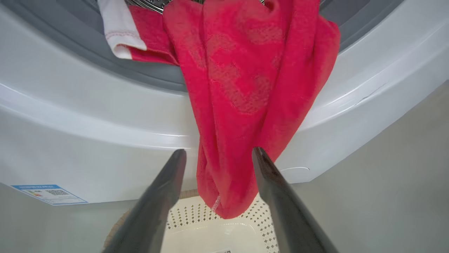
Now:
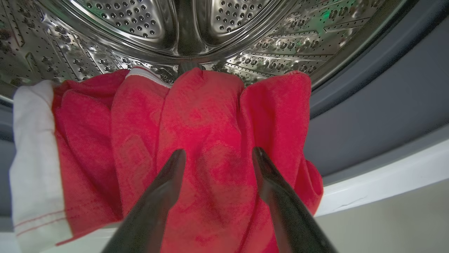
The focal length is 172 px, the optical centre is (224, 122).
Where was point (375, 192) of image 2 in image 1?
[396, 64]
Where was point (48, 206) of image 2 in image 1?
[129, 29]
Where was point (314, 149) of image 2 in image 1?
[333, 9]
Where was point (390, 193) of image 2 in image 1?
[410, 61]
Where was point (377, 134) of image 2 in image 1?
out of view
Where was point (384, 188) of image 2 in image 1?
[403, 57]
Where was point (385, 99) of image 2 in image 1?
out of view
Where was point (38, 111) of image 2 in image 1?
out of view
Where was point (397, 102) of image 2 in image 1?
out of view
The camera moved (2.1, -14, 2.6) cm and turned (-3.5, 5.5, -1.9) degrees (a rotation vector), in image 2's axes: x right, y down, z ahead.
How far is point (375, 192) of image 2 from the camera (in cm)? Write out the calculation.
Match in image 1: (396, 64)
Lens distortion: too large to triangulate
Depth ≈ 16.7 cm
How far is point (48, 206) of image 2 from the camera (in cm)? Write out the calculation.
Match in image 1: (129, 29)
Lens distortion: too large to triangulate
Depth ≈ 10.0 cm
